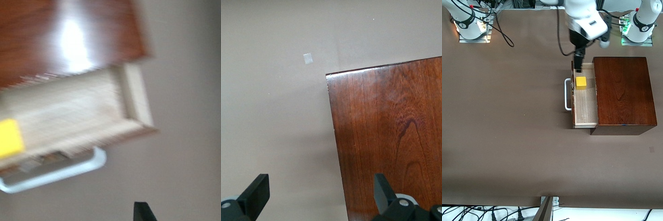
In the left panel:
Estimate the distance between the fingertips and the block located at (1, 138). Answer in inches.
About 9.8 inches.
